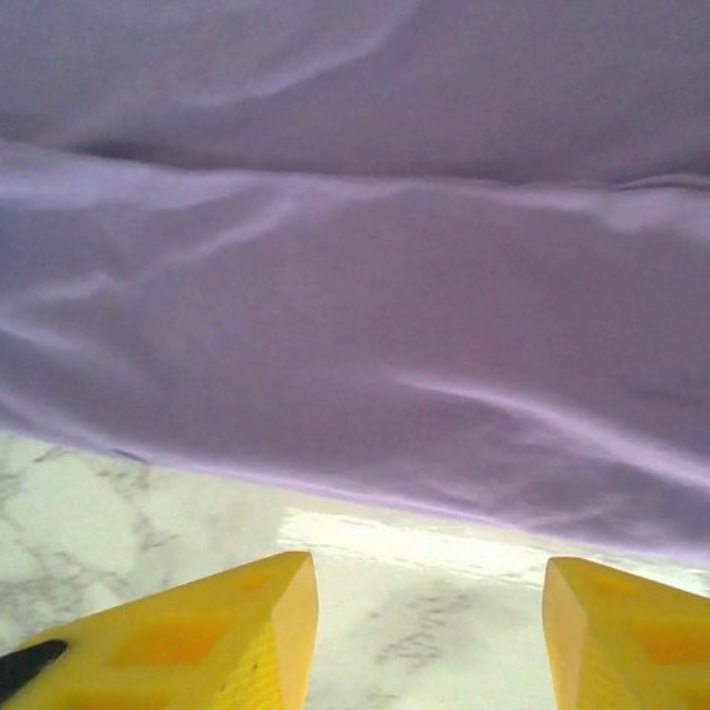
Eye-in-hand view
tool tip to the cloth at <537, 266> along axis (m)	0.084
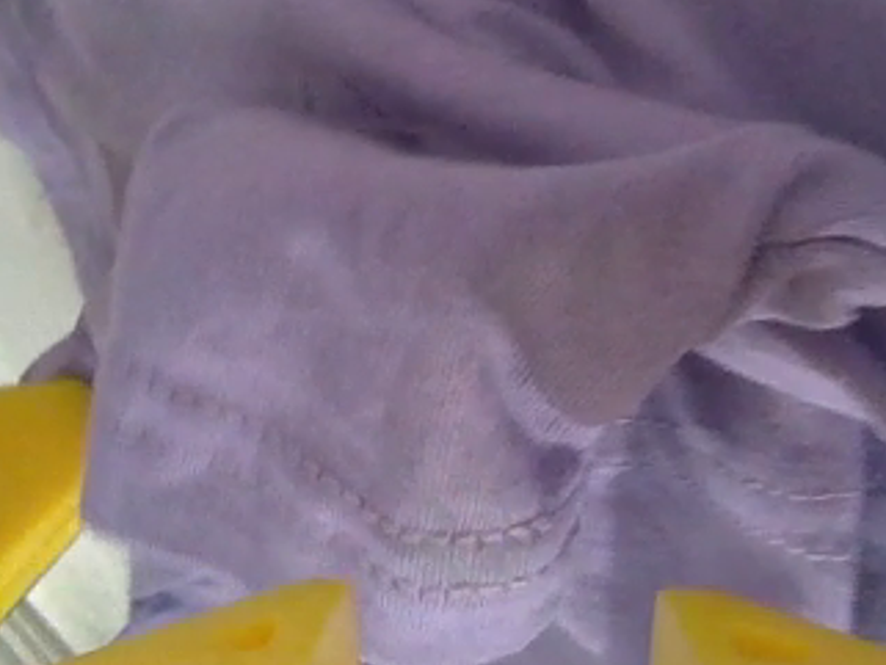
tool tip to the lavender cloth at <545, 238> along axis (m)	0.026
